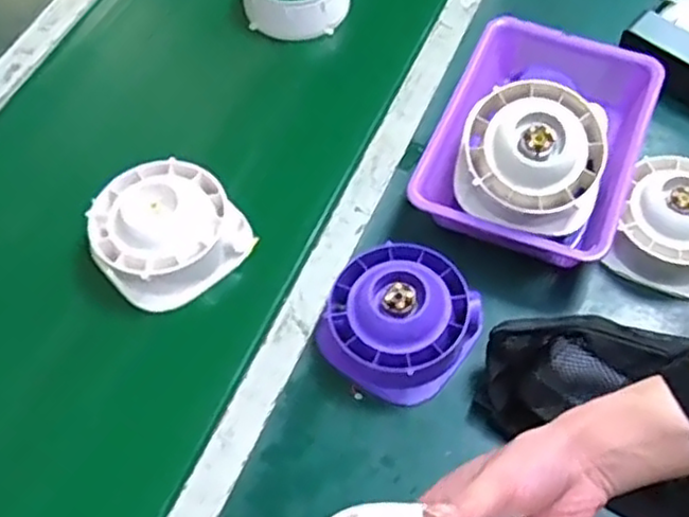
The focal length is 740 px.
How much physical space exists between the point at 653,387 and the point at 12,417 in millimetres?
667

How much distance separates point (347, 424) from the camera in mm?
657

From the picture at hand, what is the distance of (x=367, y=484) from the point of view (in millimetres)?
618

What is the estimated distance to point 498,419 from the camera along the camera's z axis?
2.055 feet

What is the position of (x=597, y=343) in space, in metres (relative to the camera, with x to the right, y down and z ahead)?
(0.216, 0.073, 0.607)

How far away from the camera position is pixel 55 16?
943mm

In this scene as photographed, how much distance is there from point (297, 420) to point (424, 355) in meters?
0.128

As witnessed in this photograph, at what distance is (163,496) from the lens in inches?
33.43

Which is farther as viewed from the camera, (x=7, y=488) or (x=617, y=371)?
(x=7, y=488)

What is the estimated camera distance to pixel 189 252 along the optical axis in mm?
724

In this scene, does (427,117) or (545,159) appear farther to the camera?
(427,117)

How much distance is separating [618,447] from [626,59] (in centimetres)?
51.8

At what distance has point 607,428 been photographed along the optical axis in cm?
39.9

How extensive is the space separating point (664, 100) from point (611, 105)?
0.069 metres

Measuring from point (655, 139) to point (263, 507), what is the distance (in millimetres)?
561

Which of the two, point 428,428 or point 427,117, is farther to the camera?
point 427,117

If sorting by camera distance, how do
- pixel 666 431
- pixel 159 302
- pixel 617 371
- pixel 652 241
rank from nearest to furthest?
1. pixel 666 431
2. pixel 617 371
3. pixel 652 241
4. pixel 159 302

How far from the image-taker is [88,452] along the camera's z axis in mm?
837

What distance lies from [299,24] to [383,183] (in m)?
0.229

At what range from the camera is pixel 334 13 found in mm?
905

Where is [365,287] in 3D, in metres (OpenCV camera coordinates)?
(0.020, 0.027, 0.672)

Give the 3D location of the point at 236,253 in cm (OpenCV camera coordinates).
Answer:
(-10.4, -0.4, 76.0)

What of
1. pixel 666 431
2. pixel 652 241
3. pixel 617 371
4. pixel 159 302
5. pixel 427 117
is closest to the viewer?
pixel 666 431
